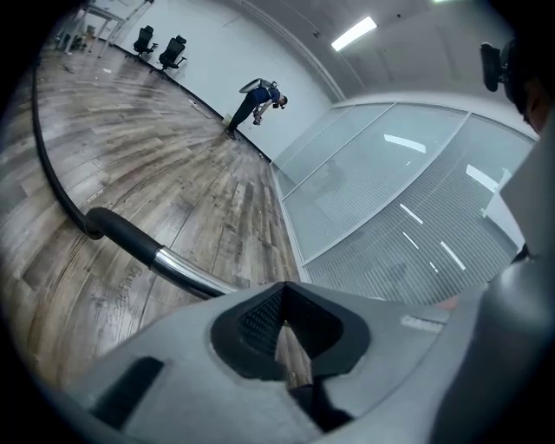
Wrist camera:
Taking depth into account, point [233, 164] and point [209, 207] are 0.97 metres apart.
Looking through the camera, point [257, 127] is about 3.06 metres away.
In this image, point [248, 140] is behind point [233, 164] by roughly 1.76 metres.
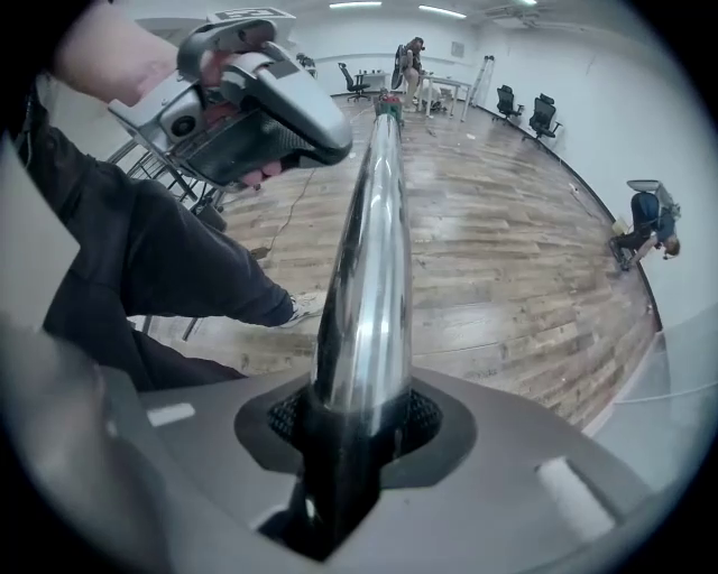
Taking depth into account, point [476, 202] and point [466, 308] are 0.86 metres apart.
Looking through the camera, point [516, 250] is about 0.83 metres away.
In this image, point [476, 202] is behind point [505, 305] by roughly 0.34 metres.
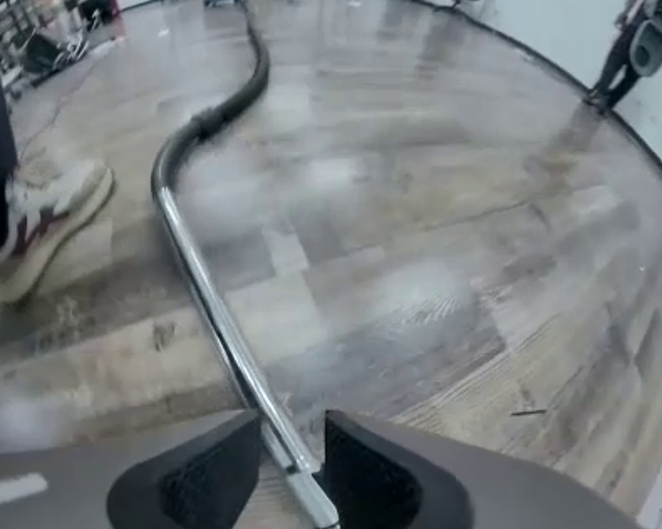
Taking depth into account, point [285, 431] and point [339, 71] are 0.89 metres apart.
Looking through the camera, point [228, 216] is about 0.34 metres away.
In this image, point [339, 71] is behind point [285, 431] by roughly 0.49 metres.
